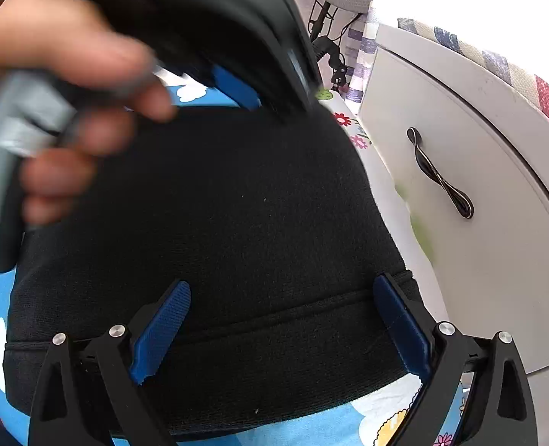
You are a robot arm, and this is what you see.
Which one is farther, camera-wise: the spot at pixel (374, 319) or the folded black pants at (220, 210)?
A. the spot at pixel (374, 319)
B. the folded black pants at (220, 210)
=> B
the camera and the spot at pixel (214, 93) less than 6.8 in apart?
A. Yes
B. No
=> B
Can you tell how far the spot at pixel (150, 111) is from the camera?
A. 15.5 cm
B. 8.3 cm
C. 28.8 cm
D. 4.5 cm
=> B
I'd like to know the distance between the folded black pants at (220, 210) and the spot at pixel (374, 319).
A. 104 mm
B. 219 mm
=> A
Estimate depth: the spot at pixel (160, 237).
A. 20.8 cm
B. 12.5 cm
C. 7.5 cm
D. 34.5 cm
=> B
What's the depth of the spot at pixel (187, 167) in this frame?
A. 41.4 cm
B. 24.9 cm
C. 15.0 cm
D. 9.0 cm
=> C
